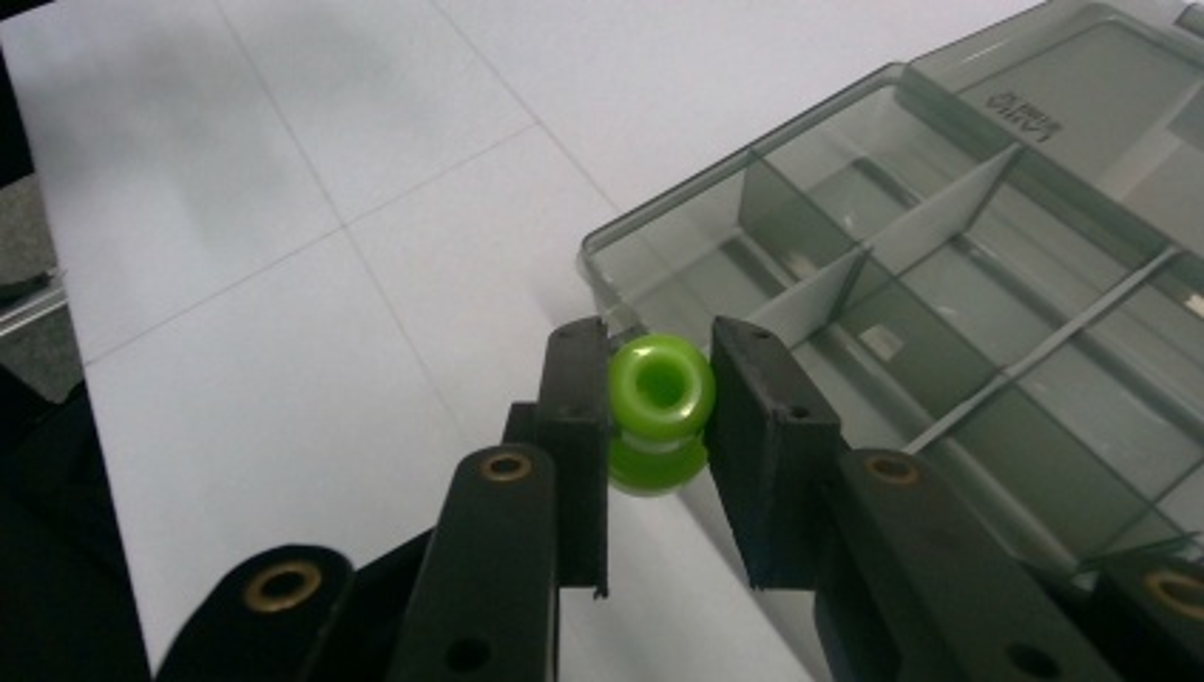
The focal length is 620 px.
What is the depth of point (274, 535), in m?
0.19
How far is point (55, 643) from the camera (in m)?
0.20
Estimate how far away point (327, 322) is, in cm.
22.7
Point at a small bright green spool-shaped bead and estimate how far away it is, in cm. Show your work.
Location: (663, 379)
Endpoints: (661, 336), (661, 490)
Apparent size = 490 - 336 = 154 px
Actual size ≈ 2.5 cm
Distance = focal length * actual size / apparent size = 620 * 2.5 / 154 = 10.1 cm
